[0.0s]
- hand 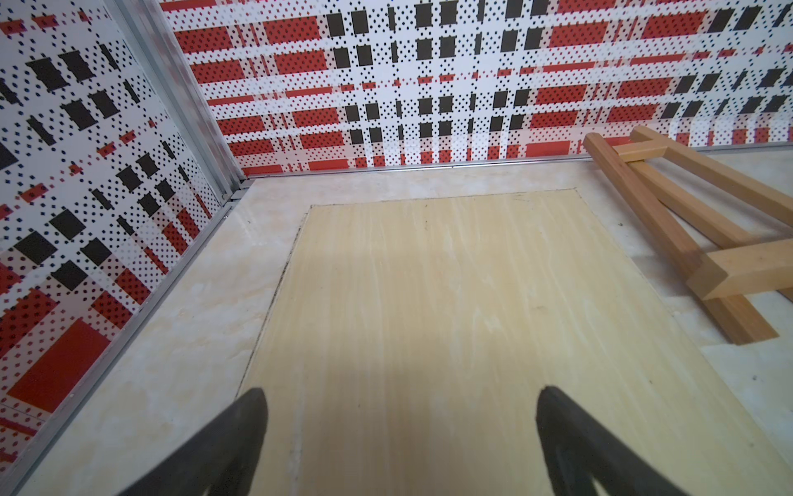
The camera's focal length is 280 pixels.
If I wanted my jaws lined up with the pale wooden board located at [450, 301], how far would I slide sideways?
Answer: From here, 42 millimetres to the right.
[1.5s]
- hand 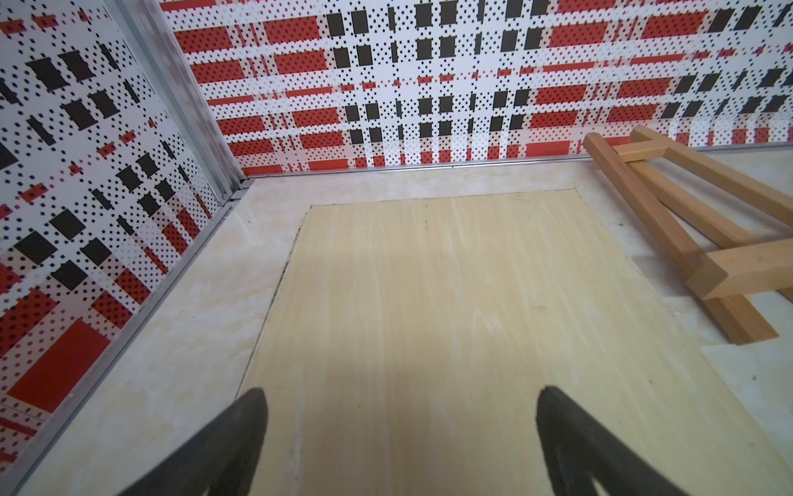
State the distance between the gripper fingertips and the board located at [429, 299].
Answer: I estimate 134 millimetres.
